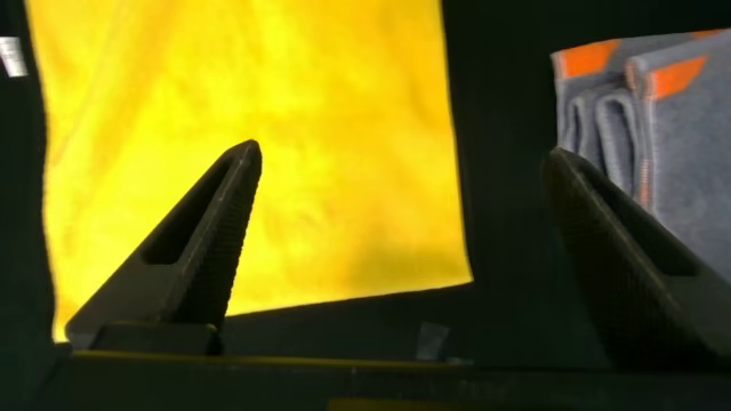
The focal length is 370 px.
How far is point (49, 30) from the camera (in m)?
0.242
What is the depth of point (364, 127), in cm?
26.0
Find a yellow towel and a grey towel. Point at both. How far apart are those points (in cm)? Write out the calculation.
Yellow towel: pixel (252, 126), depth ≈ 25.3 cm
Grey towel: pixel (657, 126), depth ≈ 26.6 cm
Gap across the image ≈ 29.0 cm
Depth gap = 26.6 − 25.3 = 1.3 cm
Distance = √(gap across the image² + depth gap²) = √(29.0² + 1.3²) = 29.0 cm
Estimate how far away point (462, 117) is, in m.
0.268
